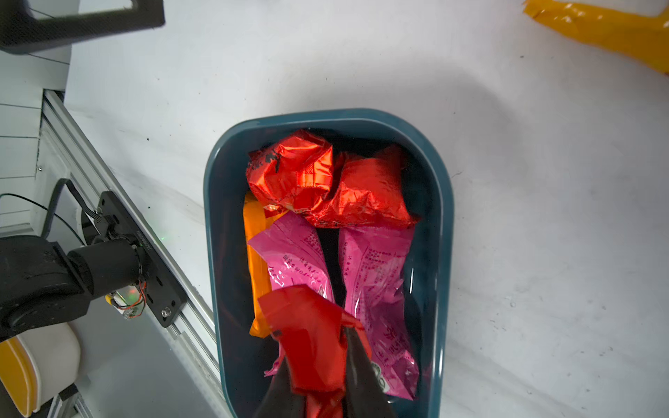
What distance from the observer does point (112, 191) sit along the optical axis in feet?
1.11

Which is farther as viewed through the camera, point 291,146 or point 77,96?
point 77,96

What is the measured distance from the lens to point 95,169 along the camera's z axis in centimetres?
35.5

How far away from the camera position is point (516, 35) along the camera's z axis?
13.6 cm

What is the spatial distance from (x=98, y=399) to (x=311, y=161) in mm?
681

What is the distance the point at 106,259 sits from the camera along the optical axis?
0.28 metres

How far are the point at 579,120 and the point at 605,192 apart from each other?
0.04m

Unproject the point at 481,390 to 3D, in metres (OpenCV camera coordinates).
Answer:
(0.115, 0.126, 0.174)

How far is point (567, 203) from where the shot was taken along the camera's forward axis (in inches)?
5.40

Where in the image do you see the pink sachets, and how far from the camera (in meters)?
[377, 267], 0.153 meters

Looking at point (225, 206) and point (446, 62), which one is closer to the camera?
point (446, 62)

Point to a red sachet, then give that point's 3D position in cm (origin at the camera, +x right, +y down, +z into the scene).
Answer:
(290, 169), at (-2.4, -2.3, 14.7)

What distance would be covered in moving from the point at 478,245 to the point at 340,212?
0.10m

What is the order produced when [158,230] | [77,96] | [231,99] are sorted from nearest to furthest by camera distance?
1. [231,99]
2. [158,230]
3. [77,96]

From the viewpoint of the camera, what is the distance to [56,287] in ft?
0.77

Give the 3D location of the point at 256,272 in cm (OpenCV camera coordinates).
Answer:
(-5.8, 4.8, 19.1)

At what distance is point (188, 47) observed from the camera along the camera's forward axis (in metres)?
0.24

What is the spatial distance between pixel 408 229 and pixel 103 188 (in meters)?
0.43

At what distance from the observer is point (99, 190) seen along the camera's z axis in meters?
0.35
